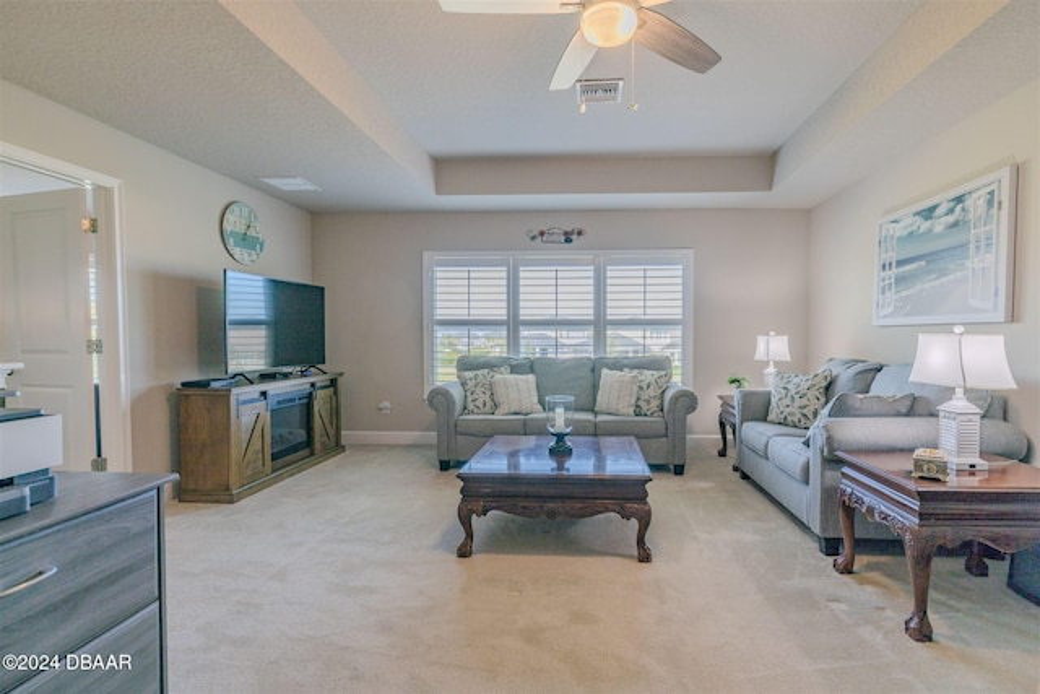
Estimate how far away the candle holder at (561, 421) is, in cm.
317.6
